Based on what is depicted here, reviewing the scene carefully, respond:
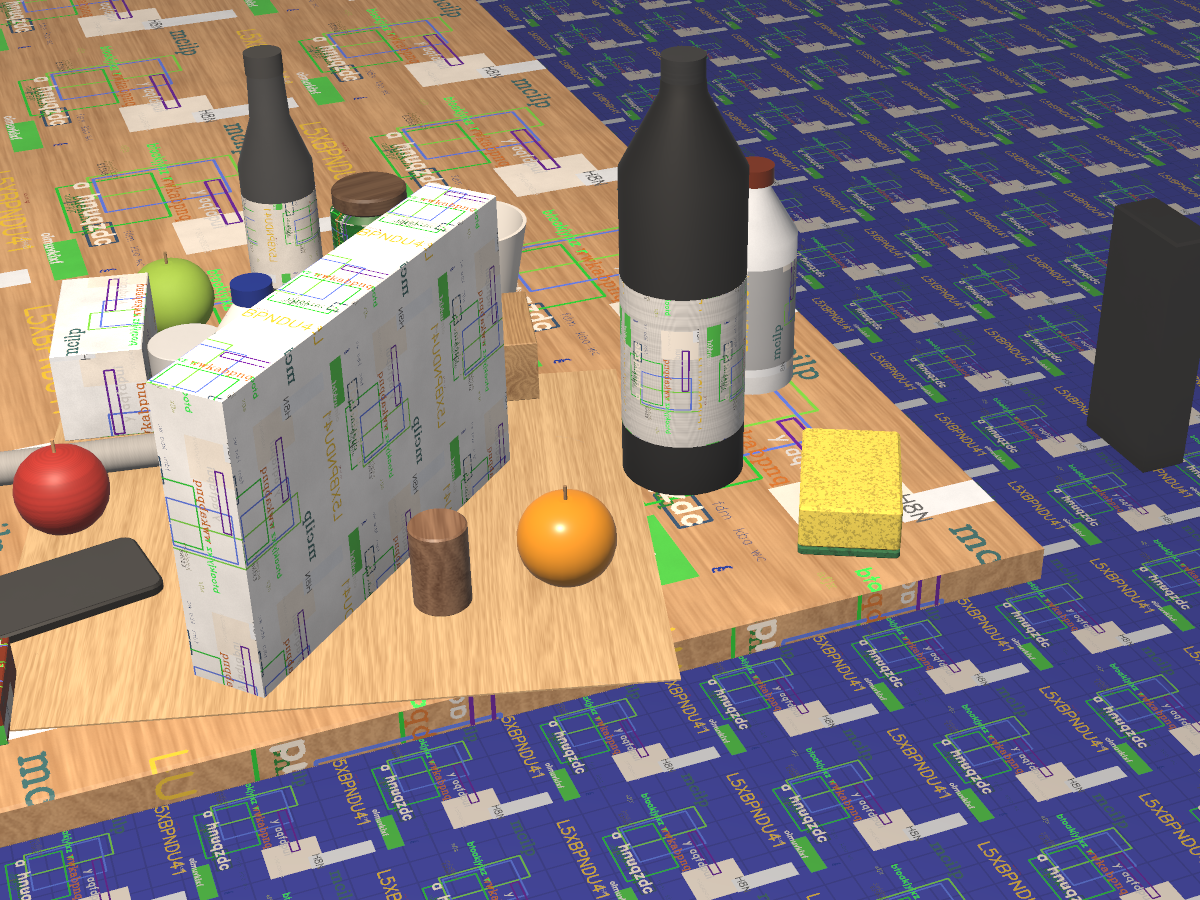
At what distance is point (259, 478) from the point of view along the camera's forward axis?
111.7 centimetres

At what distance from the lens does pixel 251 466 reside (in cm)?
110.6

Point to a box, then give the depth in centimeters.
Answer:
(103,356), 141.2 centimeters

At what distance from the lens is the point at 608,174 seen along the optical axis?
1.852 metres

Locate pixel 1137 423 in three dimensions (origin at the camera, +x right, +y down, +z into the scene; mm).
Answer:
(846, -42, 3016)

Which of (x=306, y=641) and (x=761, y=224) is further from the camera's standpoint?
(x=761, y=224)

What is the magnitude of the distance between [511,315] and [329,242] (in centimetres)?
30.8

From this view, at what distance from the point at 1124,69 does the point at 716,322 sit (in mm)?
3554

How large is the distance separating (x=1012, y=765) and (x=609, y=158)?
103.4 cm

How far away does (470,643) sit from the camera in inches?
48.03

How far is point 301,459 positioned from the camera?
115.2 centimetres

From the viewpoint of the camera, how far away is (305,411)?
1.145 metres

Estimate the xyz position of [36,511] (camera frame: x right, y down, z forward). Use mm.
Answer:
(-383, 42, 1303)

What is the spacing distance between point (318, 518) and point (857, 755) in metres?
1.431

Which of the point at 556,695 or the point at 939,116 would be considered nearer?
the point at 556,695

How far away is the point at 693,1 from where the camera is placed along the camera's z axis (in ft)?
16.536

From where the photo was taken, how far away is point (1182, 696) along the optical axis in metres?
2.564

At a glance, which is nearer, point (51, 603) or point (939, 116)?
point (51, 603)
